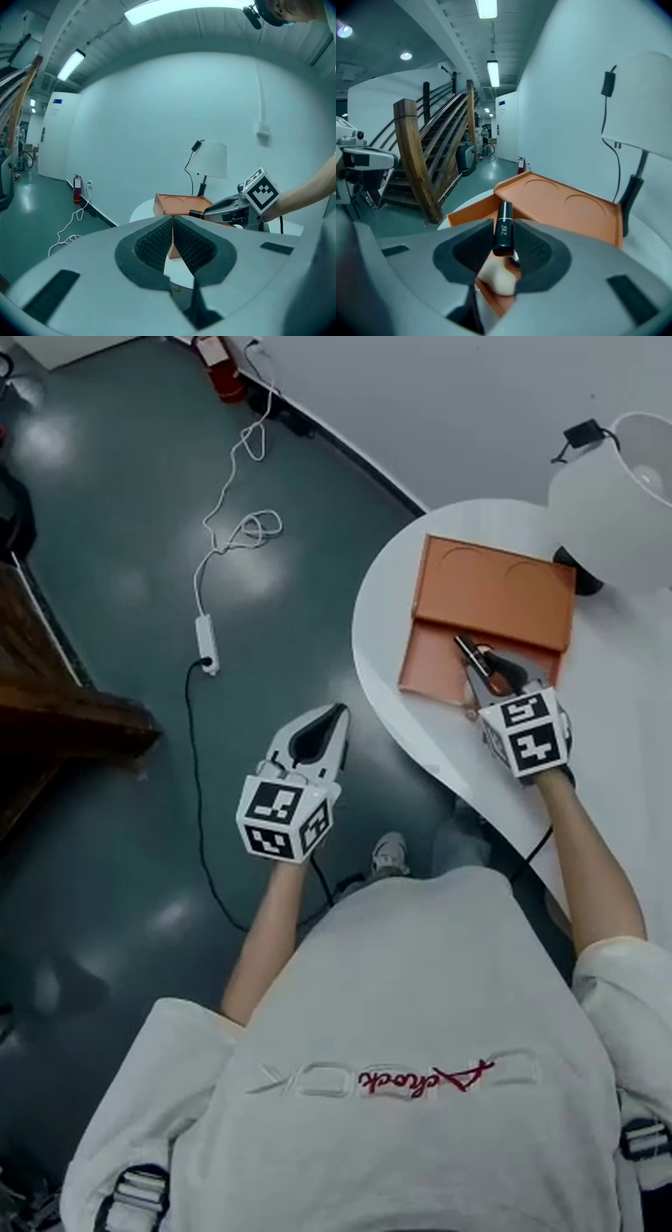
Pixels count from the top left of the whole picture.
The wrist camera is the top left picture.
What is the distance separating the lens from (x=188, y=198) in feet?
1.492

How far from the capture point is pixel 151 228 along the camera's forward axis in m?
0.077

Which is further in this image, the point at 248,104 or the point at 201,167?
the point at 248,104

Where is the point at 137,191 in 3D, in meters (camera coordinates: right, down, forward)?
(-0.285, 0.224, 0.893)

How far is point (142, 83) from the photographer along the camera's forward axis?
0.894 meters

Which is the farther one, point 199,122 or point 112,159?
point 112,159

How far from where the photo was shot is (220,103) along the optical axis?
62.5cm

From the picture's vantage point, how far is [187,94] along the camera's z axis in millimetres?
718

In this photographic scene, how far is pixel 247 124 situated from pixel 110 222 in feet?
5.596

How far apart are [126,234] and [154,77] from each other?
129.3 centimetres

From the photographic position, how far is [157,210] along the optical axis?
35.1 cm

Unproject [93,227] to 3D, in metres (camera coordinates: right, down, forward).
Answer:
(-0.919, 0.739, 0.968)

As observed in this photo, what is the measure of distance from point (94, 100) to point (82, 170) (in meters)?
1.202

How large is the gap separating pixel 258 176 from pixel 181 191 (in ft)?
2.003

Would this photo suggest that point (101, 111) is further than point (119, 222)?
Yes

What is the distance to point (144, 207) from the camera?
0.424 metres

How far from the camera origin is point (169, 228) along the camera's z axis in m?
0.098

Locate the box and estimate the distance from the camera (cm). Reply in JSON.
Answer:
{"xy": [172, 203], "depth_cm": 36.9}
